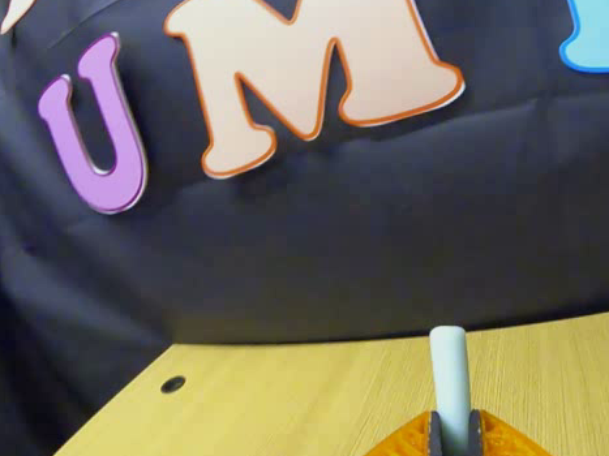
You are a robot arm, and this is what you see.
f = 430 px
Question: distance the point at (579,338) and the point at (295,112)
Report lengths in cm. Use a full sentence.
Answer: The distance from the point at (579,338) to the point at (295,112) is 45.7 centimetres.

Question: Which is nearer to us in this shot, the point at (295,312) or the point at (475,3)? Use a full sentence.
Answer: The nearer to the camera, of the point at (295,312) and the point at (475,3), is the point at (475,3).

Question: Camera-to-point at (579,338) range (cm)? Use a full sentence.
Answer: The estimated depth of the point at (579,338) from the camera is 39.0 centimetres.

